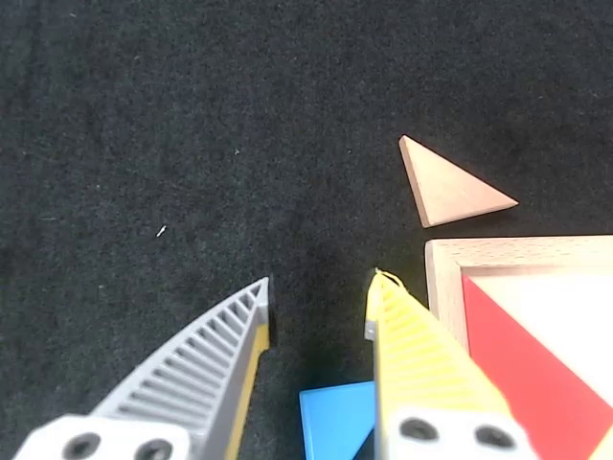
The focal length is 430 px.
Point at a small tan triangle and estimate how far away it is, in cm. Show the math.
Position in the image: (450, 195)
Endpoints: (426, 226), (460, 169)
Span in pixels = sqrt((460 - 426)^2 + (226 - 169)^2) = 66 px
Real span ≈ 2.4 cm
Depth = focal length * real span / span in pixels = 430 * 2.4 / 66 = 15.6 cm
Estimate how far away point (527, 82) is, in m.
0.176
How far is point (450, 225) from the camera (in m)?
0.161
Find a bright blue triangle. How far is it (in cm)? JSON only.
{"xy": [337, 412], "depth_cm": 14.1}
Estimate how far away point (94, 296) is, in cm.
14.9
